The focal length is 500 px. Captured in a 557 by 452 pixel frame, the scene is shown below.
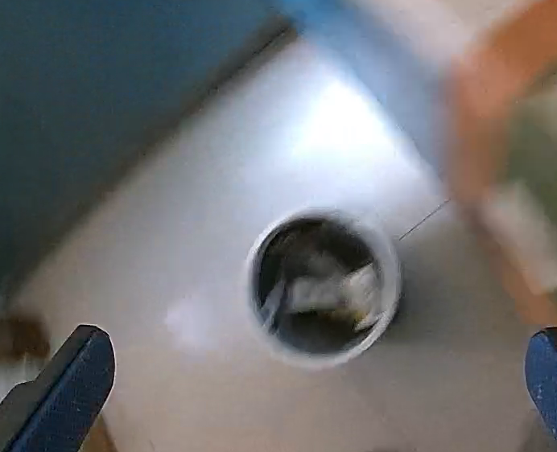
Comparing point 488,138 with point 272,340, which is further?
point 272,340

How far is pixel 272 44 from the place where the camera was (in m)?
1.200

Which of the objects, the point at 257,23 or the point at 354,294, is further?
the point at 257,23

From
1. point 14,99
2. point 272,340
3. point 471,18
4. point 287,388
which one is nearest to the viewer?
point 471,18

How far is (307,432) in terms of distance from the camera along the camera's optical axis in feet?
3.220

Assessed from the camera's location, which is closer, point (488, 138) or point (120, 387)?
point (488, 138)

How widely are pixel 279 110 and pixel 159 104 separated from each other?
0.958 feet

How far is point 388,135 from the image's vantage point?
1.035m

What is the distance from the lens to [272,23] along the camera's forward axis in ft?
3.717

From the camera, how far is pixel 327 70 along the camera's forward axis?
1126 millimetres

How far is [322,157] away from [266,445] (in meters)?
0.649

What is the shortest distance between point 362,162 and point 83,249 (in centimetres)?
81.2

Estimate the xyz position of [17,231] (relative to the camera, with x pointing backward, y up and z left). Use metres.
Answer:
(-1.211, -0.025, 0.707)

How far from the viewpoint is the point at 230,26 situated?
1068 mm

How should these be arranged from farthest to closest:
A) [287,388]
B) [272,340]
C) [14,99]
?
[287,388], [14,99], [272,340]

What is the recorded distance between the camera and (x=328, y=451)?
955mm

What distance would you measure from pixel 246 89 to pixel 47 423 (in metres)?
1.190

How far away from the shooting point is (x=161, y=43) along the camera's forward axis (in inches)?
39.31

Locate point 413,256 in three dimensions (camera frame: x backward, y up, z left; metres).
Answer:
(-0.966, -0.064, -0.268)

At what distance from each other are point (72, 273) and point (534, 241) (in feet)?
4.284

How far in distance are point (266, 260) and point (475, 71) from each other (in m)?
0.647

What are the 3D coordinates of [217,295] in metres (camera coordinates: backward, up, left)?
(-1.131, -0.160, 0.140)

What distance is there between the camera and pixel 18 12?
2.416 feet
